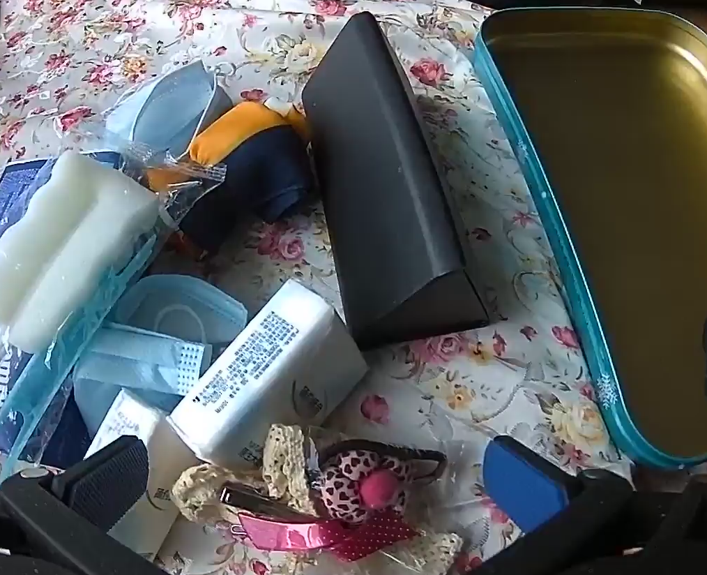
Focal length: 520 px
Q: What is the Euclidean distance between the surface at 530,70 and the surface at 277,253, in cm?
A: around 20.8 cm
Q: Report the point-to-point distance between the surface at 305,340 and the surface at 160,220. (Unit: cm)
A: around 8.3 cm
Q: How much further from the camera does the surface at 527,227 appear to be than the surface at 160,220, in cm?
A: around 5.2 cm
